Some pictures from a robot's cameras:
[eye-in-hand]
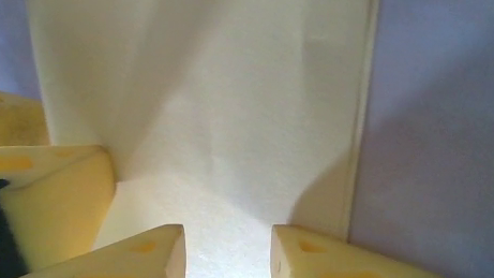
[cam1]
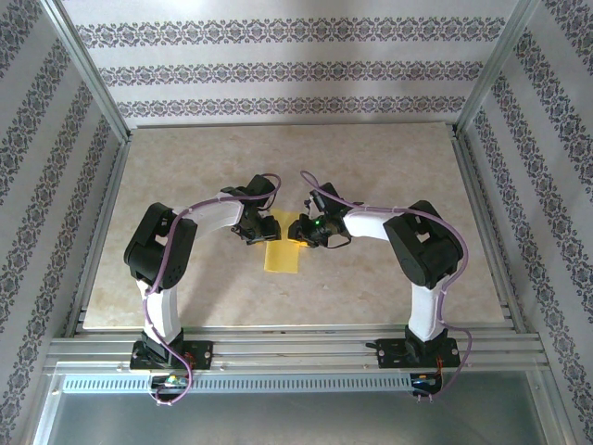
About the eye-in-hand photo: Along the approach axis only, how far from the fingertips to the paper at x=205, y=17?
1.9 centimetres
